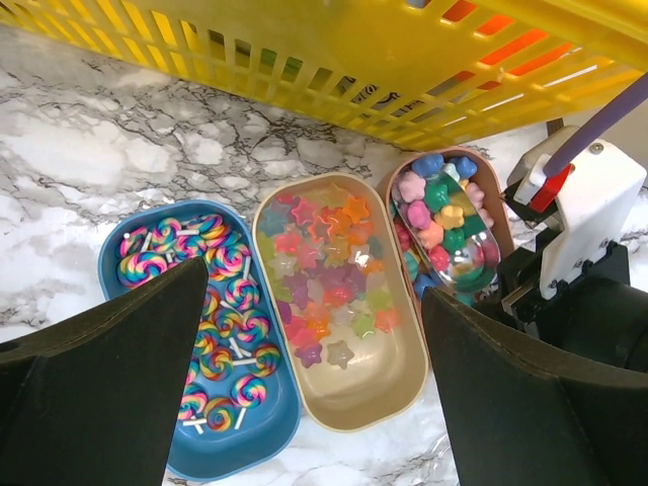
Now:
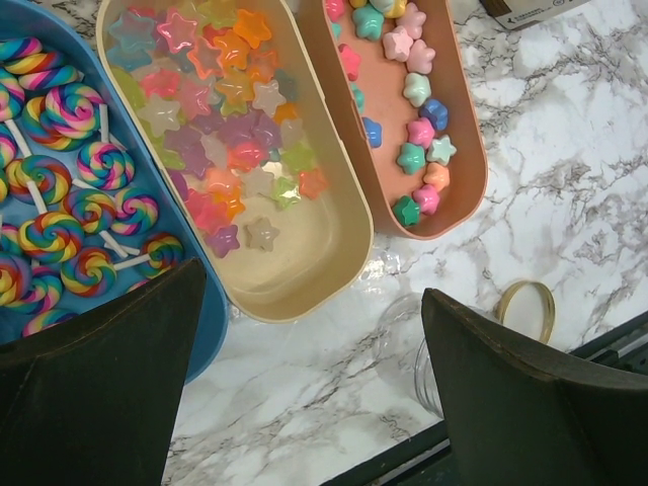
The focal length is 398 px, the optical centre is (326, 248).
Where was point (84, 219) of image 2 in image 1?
[222, 328]
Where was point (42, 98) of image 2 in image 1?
[215, 250]
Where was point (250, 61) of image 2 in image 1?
[351, 229]
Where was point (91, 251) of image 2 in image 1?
[221, 350]
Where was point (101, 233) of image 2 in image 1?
[230, 338]
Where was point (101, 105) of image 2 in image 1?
[247, 256]
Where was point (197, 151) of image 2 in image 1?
[303, 290]
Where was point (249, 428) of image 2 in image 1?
out of view
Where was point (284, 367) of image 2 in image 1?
[340, 465]
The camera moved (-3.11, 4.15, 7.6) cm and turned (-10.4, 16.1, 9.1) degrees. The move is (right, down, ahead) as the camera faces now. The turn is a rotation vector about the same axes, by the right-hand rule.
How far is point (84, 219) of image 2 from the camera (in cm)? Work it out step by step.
In image 1: (222, 328)
Lens distortion: small
Corrected for the turn = (222, 328) rotated by (10.4, -16.1, -9.1) degrees = (104, 286)
Disparity in y = 286 − 219 = 67 px
Pixels from centre = 286 − 248 = 38 px
Depth = (focal length × move down − pixels from centre × move ahead) ÷ disparity = (398 × 4.15 − 38 × 7.6) ÷ 67 = (1651.7 − 288.8) ÷ 67 = 1362.9 ÷ 67 = 20.3 cm
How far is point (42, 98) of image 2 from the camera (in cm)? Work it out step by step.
In image 1: (215, 250)
Lens distortion: small
Corrected for the turn = (215, 250) rotated by (10.4, -16.1, -9.1) degrees = (74, 202)
Disparity in y = 202 − 98 = 104 px
Pixels from centre = 202 − 248 = -46 px
Depth = (focal length × move down − pixels from centre × move ahead) ÷ disparity = (398 × 4.15 − (-46) × 7.6) ÷ 104 = (1651.7 − (-349.6)) ÷ 104 = 2001.3 ÷ 104 = 19.2 cm
